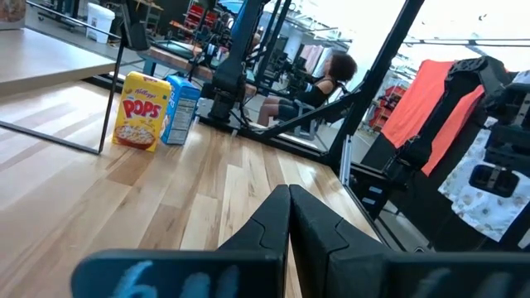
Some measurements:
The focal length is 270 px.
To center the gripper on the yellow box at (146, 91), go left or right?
Left
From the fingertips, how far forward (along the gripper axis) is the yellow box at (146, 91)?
0.352m
